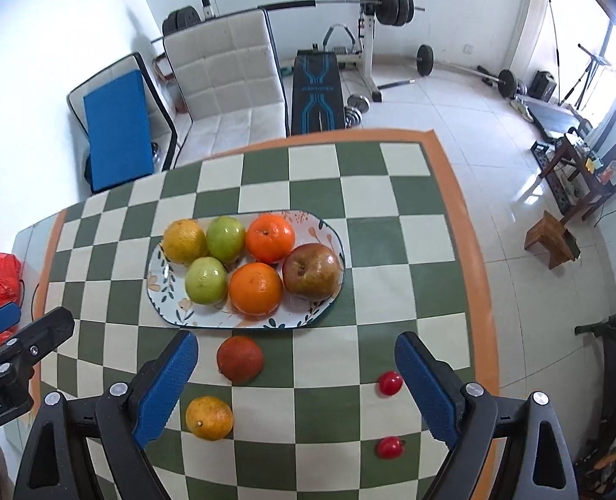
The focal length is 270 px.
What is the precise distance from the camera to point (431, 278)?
13.21 inches

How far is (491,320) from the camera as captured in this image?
0.987 feet

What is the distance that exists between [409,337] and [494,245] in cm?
135.0

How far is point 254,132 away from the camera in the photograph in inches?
35.21

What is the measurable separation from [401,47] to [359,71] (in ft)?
1.651

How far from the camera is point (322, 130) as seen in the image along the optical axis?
1302 mm

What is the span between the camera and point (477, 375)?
276mm

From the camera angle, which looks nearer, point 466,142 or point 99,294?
point 99,294

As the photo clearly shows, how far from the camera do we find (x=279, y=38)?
1515 millimetres

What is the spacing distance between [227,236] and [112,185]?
86.3 cm

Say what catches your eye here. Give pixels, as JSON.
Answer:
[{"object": "floor tiles", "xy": [525, 192]}]

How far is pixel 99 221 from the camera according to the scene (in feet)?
1.392

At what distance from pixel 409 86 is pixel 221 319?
2103mm

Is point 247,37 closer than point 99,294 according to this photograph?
No

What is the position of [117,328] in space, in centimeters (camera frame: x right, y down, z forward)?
(-30.6, 12.5, 33.3)

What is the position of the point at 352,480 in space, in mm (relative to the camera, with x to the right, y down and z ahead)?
(61, 289, 236)

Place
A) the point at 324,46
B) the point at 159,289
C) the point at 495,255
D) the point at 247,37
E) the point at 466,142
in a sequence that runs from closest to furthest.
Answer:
the point at 159,289 < the point at 247,37 < the point at 495,255 < the point at 466,142 < the point at 324,46

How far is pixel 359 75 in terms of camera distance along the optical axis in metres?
1.730
